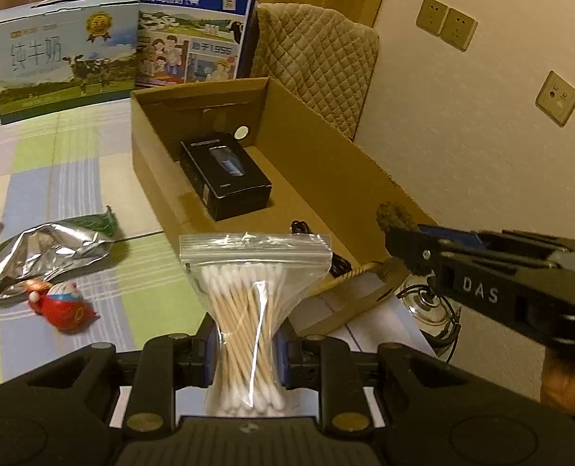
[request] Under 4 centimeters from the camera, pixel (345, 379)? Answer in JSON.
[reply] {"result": false}
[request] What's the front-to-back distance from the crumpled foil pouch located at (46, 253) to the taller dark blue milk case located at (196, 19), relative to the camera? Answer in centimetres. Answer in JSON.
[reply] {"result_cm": 22.9}
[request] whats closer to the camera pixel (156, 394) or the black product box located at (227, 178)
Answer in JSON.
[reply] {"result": "pixel (156, 394)"}
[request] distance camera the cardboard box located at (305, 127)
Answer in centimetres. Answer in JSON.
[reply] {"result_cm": 46.4}
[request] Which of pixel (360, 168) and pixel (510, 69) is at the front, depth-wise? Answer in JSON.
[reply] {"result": "pixel (360, 168)"}
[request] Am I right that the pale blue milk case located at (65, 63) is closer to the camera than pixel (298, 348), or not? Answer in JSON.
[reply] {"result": false}
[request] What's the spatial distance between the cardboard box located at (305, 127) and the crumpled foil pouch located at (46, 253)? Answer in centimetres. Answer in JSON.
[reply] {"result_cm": 36.0}
